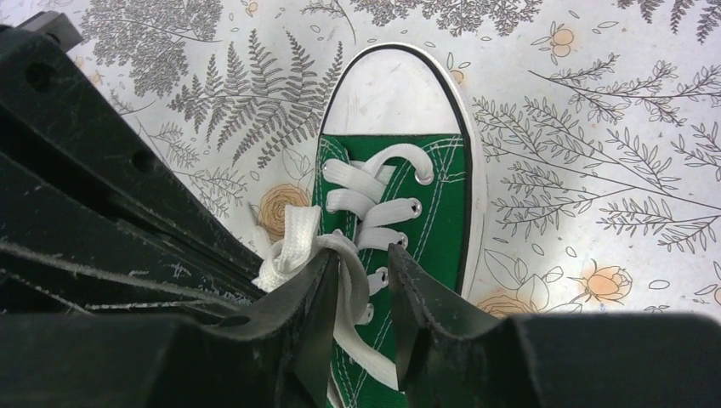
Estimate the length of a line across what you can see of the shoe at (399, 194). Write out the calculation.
Physical span ≈ 13.7 cm
Edge pixels: (335, 339), (452, 77)
Span in the image = √((452 − 335)² + (339 − 77)²) = 287 px
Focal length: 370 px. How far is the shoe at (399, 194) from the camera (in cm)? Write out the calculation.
Depth = focal length × physical span / span in the image = 370 × 13.7 / 287 = 17.7 cm
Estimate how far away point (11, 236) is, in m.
0.091
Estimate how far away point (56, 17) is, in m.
0.111
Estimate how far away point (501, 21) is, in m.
0.214
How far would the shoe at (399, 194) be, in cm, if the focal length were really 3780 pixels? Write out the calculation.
Depth = focal length × physical span / span in the image = 3780 × 13.7 / 287 = 180.4 cm
